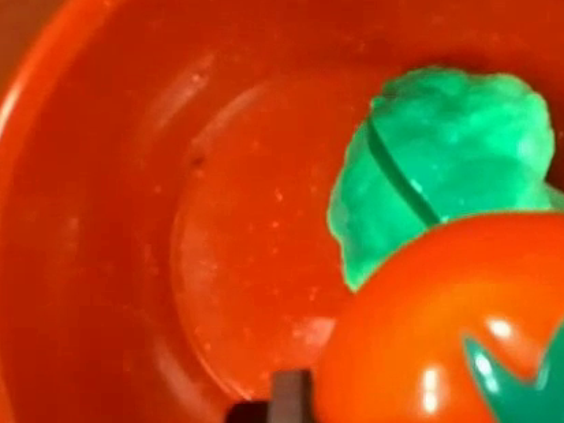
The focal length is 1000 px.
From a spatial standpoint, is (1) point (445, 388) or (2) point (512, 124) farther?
(2) point (512, 124)

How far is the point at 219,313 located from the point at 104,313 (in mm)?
30

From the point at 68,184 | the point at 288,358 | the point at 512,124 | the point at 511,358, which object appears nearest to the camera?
the point at 511,358

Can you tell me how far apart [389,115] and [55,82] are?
0.07m

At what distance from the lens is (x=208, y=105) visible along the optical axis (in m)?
0.24

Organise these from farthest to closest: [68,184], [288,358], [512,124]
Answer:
[288,358]
[68,184]
[512,124]

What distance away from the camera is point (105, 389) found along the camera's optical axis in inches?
8.95

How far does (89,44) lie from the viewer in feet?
0.65

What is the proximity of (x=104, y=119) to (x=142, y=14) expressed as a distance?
0.03 meters

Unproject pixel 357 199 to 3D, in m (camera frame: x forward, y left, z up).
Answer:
(0.191, -0.014, 0.002)

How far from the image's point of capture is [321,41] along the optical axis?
0.763 ft

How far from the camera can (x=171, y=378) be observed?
24.3cm

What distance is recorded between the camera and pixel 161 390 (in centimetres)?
24.1

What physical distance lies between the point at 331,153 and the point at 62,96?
6.8 cm

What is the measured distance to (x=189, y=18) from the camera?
213 millimetres

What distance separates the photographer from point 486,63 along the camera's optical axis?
22.7cm

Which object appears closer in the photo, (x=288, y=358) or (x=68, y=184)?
(x=68, y=184)

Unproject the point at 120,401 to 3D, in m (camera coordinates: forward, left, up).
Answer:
(0.230, 0.037, -0.044)

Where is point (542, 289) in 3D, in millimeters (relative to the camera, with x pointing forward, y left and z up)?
(135, -35, -11)

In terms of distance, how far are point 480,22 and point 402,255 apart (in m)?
0.09

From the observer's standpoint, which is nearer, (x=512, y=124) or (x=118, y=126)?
(x=512, y=124)

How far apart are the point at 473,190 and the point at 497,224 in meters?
0.04

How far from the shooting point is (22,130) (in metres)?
0.20
